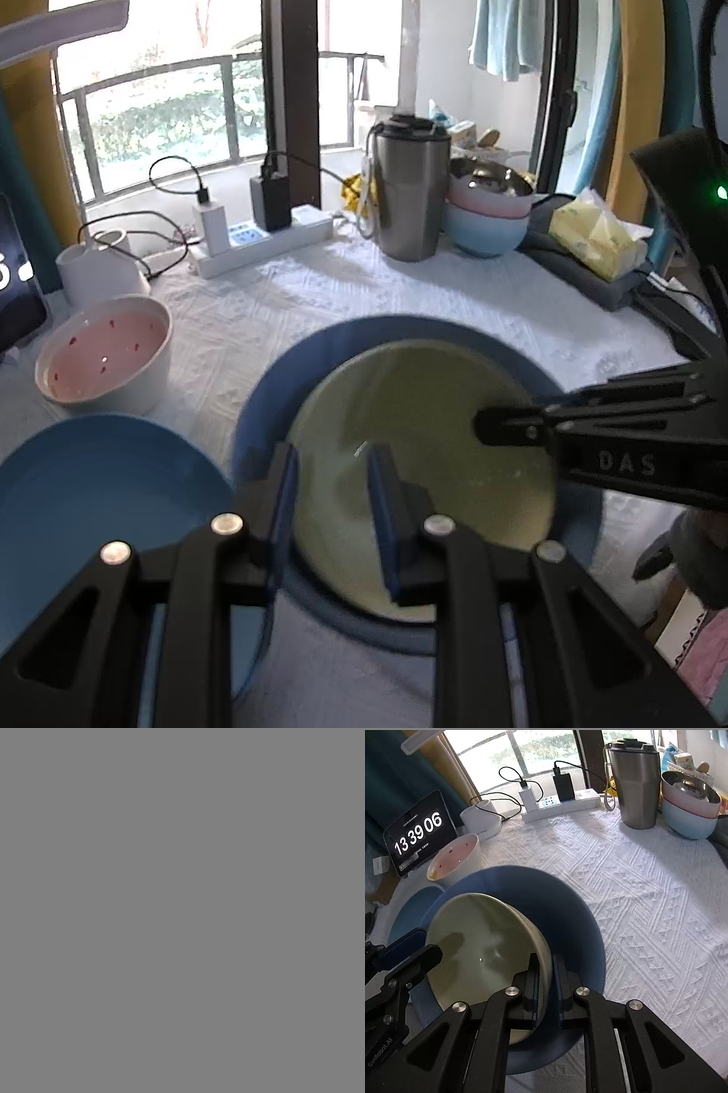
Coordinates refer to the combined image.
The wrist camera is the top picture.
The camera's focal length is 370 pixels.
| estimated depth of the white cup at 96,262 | 313 mm |
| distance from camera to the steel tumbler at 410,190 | 370 mm |
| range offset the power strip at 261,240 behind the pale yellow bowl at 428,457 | 240 mm |
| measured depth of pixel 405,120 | 346 mm |
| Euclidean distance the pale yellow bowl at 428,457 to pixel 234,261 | 335 mm |
